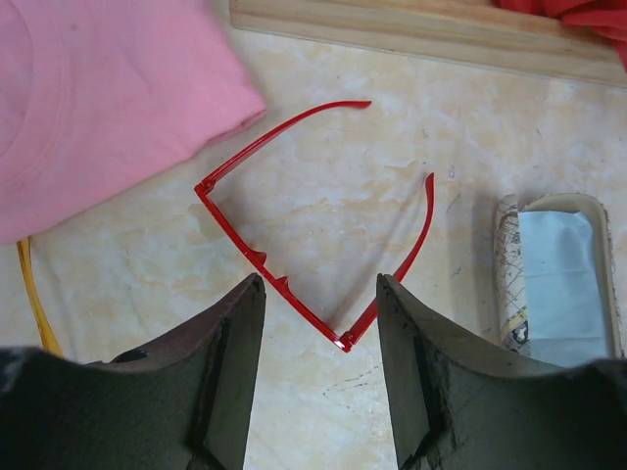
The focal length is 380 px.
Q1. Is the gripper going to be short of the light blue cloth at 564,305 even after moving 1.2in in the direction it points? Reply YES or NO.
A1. YES

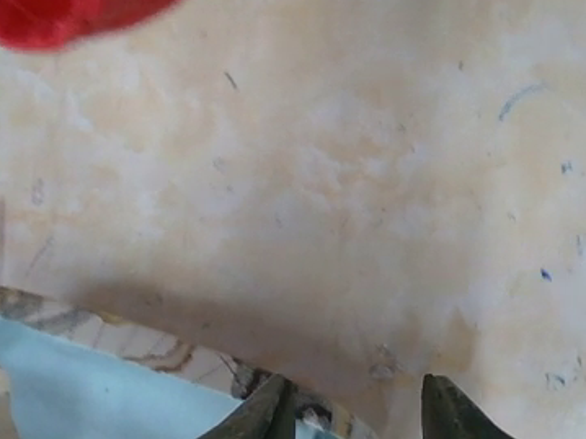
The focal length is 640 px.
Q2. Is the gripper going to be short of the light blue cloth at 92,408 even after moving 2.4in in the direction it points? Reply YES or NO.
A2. NO

